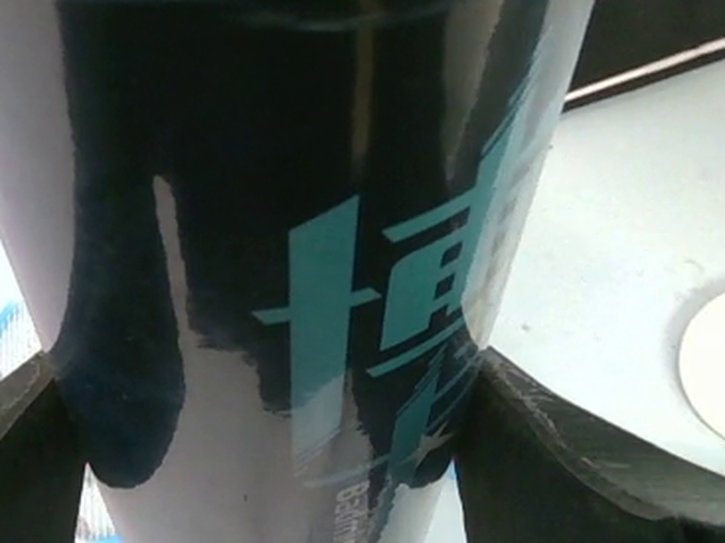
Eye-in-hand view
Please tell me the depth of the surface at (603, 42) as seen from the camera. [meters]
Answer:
0.345 meters
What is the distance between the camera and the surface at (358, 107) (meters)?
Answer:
0.073 meters
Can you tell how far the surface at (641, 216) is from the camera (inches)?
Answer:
13.6 inches
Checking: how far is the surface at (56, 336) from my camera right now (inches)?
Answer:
3.9 inches
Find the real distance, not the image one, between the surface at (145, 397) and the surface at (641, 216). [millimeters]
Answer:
292 millimeters
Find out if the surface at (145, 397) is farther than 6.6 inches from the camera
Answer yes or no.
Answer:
No
